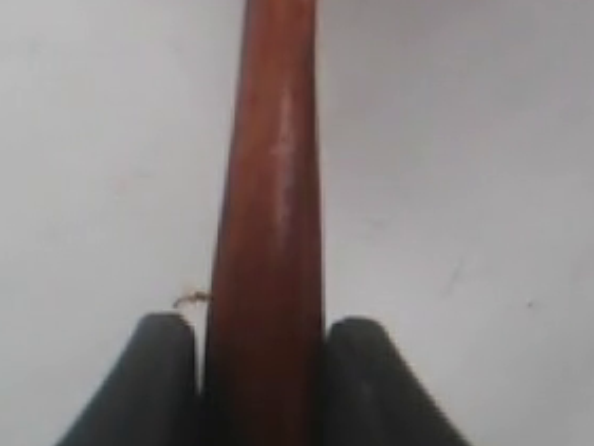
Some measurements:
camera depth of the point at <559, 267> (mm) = 249
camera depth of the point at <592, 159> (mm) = 239
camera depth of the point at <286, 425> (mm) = 114
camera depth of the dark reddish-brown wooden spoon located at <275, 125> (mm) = 111
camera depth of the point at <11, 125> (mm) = 183
